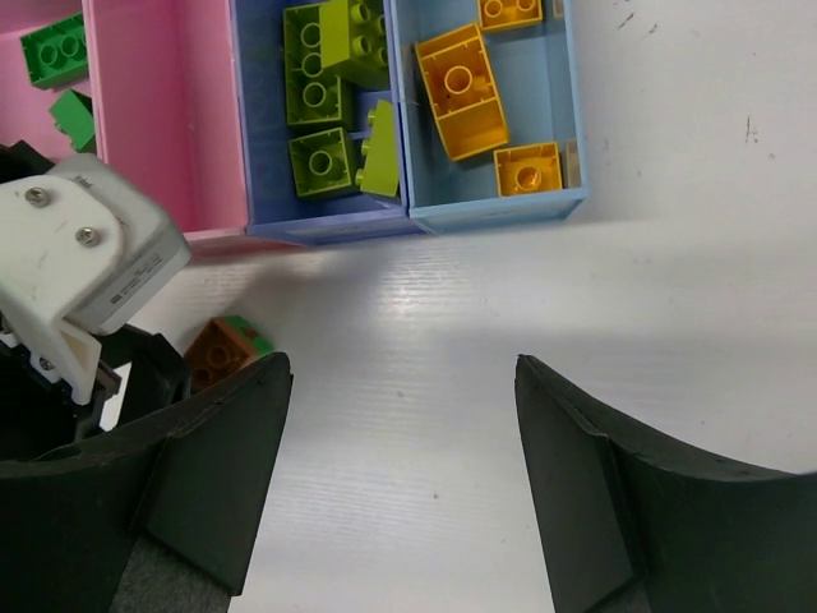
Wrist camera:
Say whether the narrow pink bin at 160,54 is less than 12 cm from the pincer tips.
no
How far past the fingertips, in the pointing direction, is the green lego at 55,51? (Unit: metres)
0.241 m
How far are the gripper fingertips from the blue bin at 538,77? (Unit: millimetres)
198 mm
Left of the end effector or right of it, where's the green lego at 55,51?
left
